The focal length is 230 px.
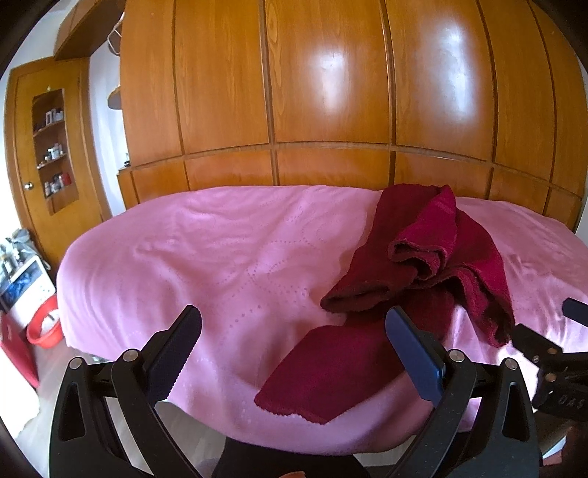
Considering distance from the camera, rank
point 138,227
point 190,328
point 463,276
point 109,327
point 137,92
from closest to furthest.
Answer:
point 190,328, point 463,276, point 109,327, point 138,227, point 137,92

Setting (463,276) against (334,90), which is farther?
(334,90)

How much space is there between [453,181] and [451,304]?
0.610 metres

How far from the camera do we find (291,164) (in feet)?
2.407

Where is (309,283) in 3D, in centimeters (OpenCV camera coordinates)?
(2.2, 5.4, 30.7)

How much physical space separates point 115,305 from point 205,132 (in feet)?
2.212

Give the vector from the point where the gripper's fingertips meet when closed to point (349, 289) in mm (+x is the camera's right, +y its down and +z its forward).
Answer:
(62, 16, 112)

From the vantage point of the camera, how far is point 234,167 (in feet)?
2.559

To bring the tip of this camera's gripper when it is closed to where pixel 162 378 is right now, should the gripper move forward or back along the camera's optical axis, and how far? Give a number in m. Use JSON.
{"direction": "back", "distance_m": 0.066}

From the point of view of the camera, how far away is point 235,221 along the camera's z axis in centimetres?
51.9

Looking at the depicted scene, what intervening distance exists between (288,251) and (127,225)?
52.4 cm

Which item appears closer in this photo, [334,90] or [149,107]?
[334,90]

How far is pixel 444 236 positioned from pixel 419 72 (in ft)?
1.880

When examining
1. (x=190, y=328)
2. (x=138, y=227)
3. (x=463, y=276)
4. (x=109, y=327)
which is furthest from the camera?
(x=138, y=227)

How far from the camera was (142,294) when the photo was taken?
12.08 inches

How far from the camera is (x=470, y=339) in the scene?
7.07 inches

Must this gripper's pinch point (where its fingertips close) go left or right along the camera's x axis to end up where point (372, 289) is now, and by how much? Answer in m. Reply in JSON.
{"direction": "right", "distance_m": 0.085}

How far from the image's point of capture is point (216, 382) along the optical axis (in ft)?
0.671

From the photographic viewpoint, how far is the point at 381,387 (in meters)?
0.171

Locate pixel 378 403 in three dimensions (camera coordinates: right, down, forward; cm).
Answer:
(8.1, 15.3, 16.6)

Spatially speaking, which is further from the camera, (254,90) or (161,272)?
(254,90)

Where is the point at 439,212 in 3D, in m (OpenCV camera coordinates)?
(0.244, -0.053, 0.322)

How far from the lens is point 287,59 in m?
0.537

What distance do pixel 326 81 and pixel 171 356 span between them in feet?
2.429

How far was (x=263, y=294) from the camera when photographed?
0.290 meters

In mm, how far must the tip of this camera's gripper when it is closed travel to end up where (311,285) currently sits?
176

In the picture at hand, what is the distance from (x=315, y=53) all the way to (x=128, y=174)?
3.396 feet
